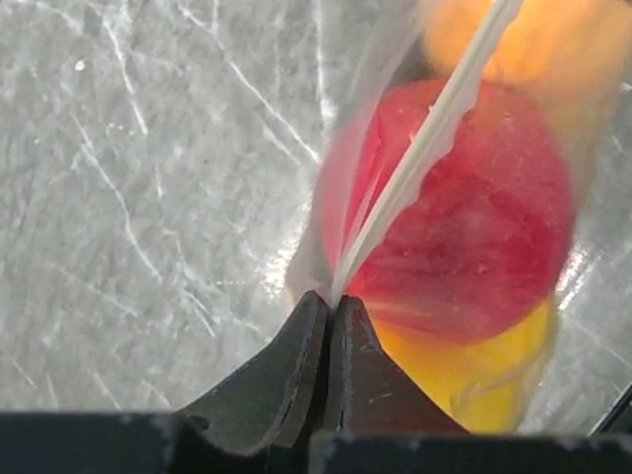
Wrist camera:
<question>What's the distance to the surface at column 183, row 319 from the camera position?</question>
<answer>around 470 millimetres</answer>
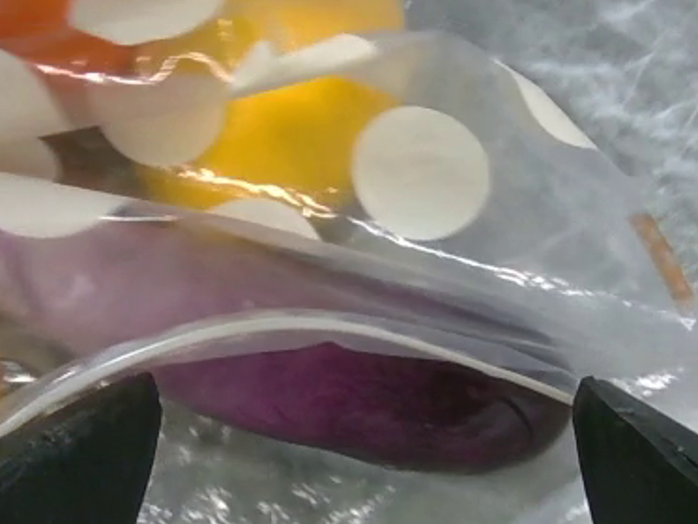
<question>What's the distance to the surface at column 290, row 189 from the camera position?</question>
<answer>around 154 millimetres</answer>
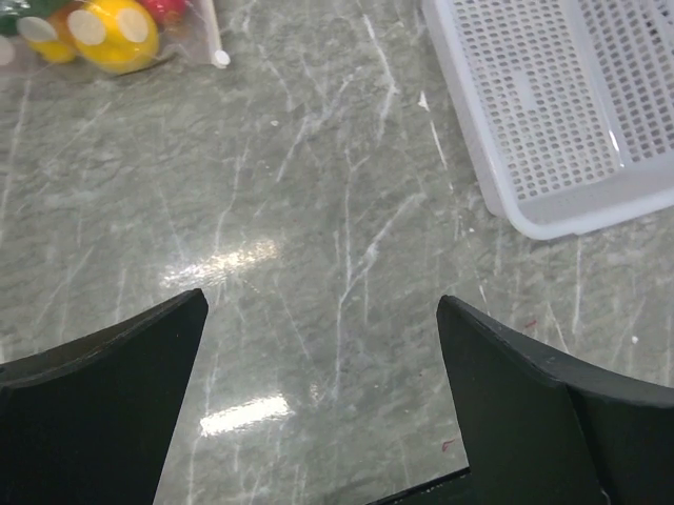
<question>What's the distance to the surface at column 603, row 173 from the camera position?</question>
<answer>around 504 millimetres</answer>
